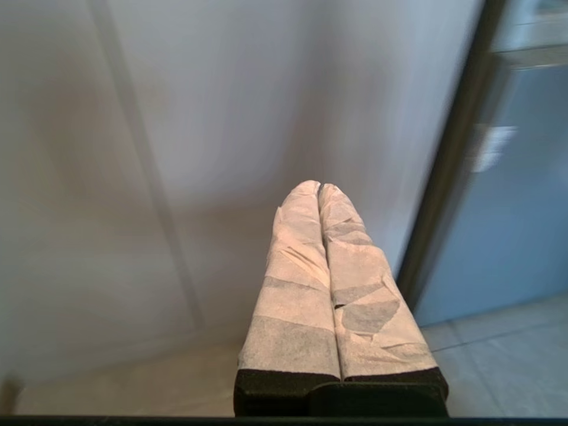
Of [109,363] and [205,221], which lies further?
[109,363]

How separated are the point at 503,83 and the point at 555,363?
86.0 cm

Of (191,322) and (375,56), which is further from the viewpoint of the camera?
(191,322)

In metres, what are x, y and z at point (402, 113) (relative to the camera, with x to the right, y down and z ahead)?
(0.203, -0.174, 0.685)

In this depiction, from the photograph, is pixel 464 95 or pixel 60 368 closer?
pixel 464 95

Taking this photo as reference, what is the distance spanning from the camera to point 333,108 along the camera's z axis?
0.643 m

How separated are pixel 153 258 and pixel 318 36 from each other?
1.686 ft

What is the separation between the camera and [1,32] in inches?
17.82

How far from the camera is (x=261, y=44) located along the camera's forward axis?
0.539 meters

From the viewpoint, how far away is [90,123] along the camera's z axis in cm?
55.6

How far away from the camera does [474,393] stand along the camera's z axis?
1012 millimetres

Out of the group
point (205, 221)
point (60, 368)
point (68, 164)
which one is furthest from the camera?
point (60, 368)

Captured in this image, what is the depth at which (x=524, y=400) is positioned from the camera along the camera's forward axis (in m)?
1.000

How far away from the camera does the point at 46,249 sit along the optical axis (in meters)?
0.692

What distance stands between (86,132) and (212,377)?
2.387 feet

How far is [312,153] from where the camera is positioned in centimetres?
69.7

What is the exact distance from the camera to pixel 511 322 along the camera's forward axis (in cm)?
114.9

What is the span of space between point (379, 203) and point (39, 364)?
2.911ft

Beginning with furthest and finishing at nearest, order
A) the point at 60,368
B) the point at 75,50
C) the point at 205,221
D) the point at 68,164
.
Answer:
1. the point at 60,368
2. the point at 205,221
3. the point at 68,164
4. the point at 75,50

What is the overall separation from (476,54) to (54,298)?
2.978ft

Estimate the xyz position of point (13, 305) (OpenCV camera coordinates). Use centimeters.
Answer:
(-53.9, 18.4, 76.8)

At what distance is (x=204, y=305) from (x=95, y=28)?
2.094ft

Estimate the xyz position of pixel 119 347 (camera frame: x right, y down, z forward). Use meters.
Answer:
(-0.416, 0.336, 0.970)
